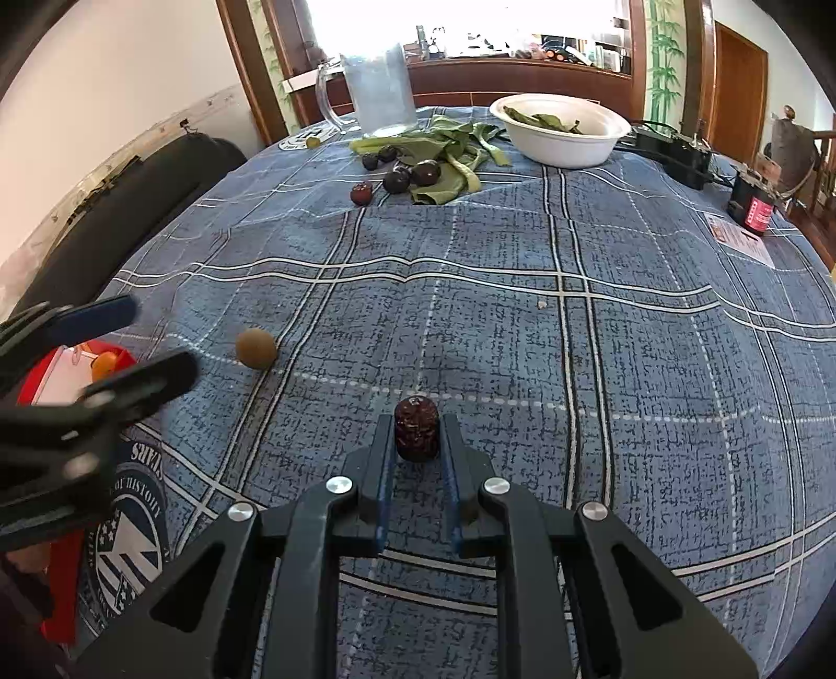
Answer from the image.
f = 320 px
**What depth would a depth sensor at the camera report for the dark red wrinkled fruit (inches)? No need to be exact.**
That's 5 inches.

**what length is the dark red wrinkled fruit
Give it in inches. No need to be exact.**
Maybe 1 inch.

